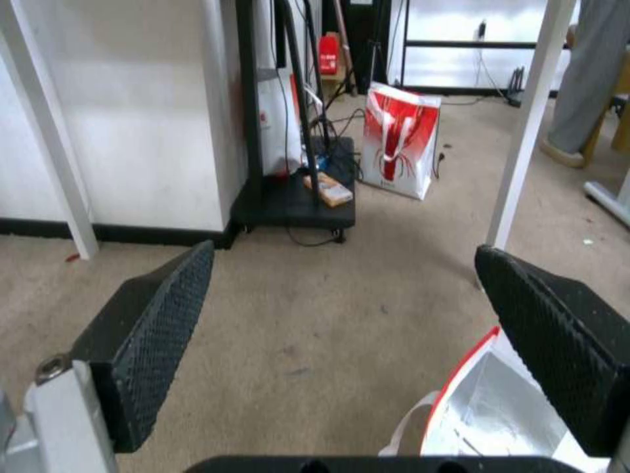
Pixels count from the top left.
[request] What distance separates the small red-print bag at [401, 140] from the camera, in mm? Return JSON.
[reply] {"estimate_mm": 1247}
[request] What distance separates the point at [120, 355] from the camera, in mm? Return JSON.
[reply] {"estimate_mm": 66}
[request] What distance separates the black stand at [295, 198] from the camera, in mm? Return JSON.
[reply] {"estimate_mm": 1134}
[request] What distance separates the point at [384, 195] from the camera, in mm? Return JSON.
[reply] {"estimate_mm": 1326}
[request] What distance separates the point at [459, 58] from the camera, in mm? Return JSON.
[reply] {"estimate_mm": 2667}
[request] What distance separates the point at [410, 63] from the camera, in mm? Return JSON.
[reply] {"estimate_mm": 2711}
